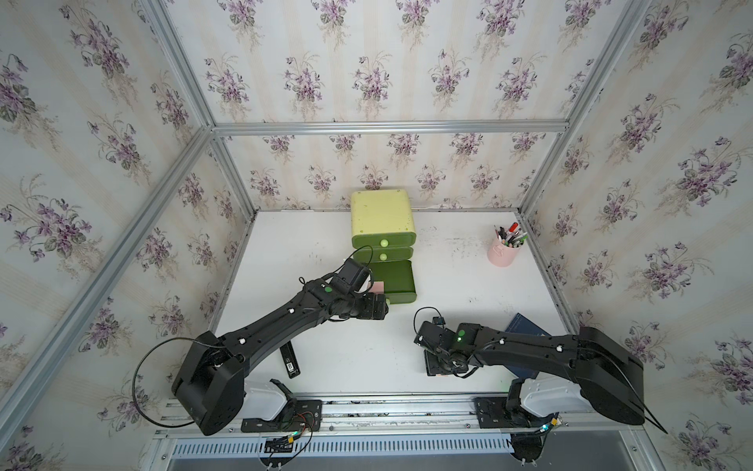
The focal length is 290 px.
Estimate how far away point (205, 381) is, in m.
0.44
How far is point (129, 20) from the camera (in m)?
0.68
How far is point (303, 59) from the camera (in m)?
0.83
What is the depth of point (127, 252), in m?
0.61
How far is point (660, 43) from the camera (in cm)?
70.1
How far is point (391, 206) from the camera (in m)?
0.93
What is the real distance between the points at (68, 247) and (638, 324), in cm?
131.3
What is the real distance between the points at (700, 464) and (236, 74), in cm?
149.6
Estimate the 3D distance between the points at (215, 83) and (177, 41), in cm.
12.2
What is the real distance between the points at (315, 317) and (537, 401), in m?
0.49
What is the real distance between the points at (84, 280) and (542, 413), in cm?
97.0
